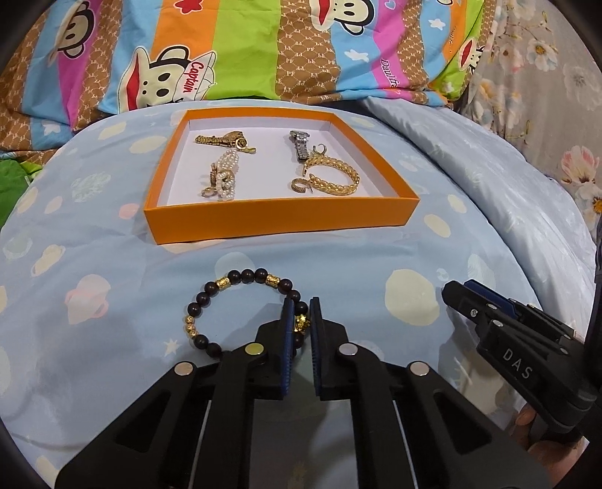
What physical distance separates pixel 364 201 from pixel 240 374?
0.137m

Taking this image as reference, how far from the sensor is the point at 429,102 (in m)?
0.593

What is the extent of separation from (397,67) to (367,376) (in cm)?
76.6

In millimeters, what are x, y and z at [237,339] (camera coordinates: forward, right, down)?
(112, -34, 50)

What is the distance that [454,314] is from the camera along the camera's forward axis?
145 millimetres

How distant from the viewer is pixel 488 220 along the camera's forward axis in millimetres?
257

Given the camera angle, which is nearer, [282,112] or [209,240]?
[209,240]

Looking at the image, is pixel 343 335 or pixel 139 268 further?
pixel 139 268

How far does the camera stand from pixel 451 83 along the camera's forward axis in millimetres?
643

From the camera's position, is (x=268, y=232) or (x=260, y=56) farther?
(x=260, y=56)

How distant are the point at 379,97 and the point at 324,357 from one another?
0.599m

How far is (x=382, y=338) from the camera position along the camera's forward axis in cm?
12.6

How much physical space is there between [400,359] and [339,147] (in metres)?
0.257

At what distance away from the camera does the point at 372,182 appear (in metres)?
0.235

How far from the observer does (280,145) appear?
10.11 inches

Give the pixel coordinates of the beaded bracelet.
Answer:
[240,305]

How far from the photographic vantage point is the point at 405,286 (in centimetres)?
15.4

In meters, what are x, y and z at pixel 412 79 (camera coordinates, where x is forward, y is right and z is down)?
(0.509, 0.336, -0.496)
